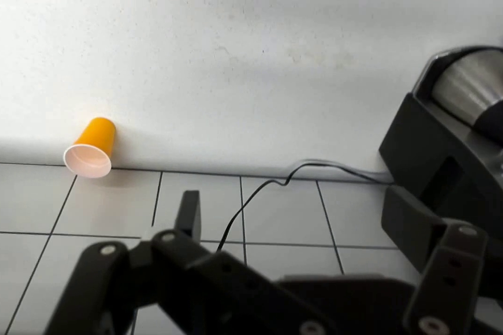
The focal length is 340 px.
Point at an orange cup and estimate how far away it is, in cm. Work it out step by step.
Position in the image: (86, 156)
Edge pixels: (85, 176), (91, 120)
Apparent size = √((91 − 85)² + (176 − 120)²) = 56 px
Actual size ≈ 12.2 cm
Depth = focal length × actual size / apparent size = 340 × 12.2 / 56 = 74.1 cm
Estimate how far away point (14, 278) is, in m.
0.625
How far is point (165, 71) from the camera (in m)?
0.682
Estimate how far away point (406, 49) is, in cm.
65.7
